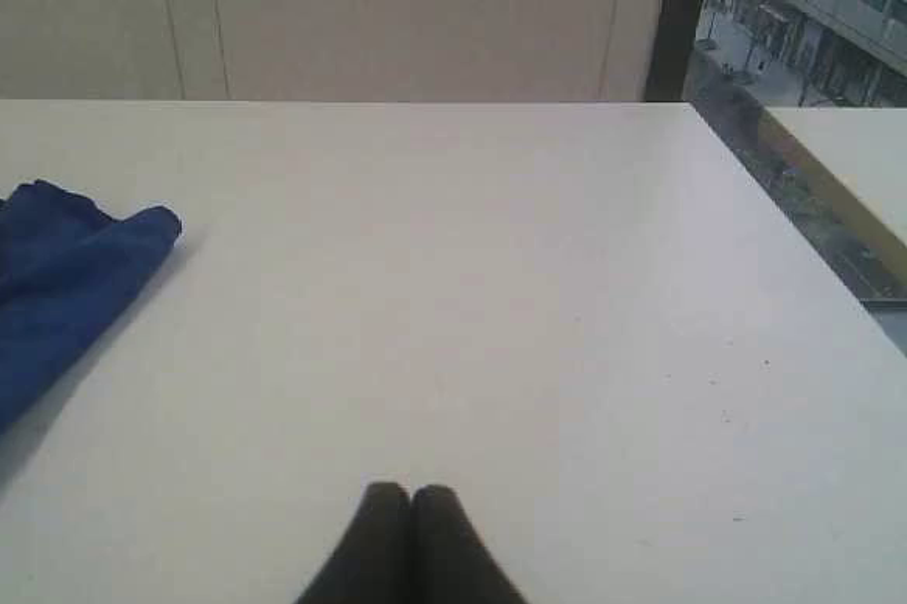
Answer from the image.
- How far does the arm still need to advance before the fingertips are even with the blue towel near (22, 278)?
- About 29.7 cm.
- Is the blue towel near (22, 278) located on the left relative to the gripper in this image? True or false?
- True.
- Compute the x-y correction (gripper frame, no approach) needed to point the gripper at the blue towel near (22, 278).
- 20.1 cm left, then 4.1 cm down.
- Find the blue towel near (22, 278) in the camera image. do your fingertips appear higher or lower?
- Lower.
